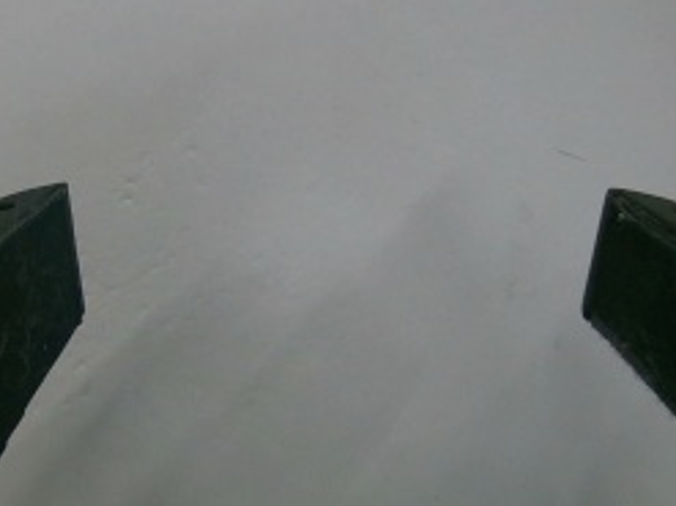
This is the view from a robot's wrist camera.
The camera sees the point at column 88, row 359 at a depth of 0.12 meters.
Along the camera's viewing axis, the point at column 658, row 302 is 0.09 meters out.
Relative to the camera, the point at column 176, row 452 sits at a depth of 0.12 meters.
The estimated depth of the point at column 411, row 482 from the camera is 0.12 meters.
The point at column 447, row 433 sits 0.13 meters from the camera.
Seen from the camera, the point at column 80, row 255 lies at a depth of 0.13 meters.
